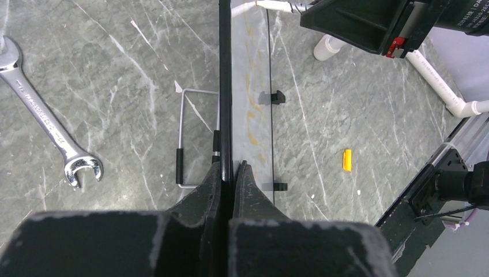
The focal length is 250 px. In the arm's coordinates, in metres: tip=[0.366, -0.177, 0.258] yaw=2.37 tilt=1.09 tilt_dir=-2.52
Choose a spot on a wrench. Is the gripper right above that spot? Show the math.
Wrench: at (78, 160)
Where the gripper would land: (188, 177)
Error right in the picture ≈ -0.146 m
Error up in the picture ≈ 0.020 m
Picture right, in the arm's axes = (cos(yaw), sin(yaw)) = (cos(2.37), sin(2.37)) = (-0.717, 0.697)
Picture up, in the arm's axes = (-sin(yaw), cos(yaw)) = (-0.697, -0.717)
Move = error right × picture right + error up × picture up = -0.146 × (-0.717, 0.697) + 0.020 × (-0.697, -0.717) = (0.091, -0.116) m
Target = tip + move = (0.366, -0.177) + (0.091, -0.116) = (0.457, -0.293) m
Length of the move = √(0.091² + (-0.116)²) = 0.147 m
Lined up (within 0.02 m)? 0.147 ≥ 0.02, so no
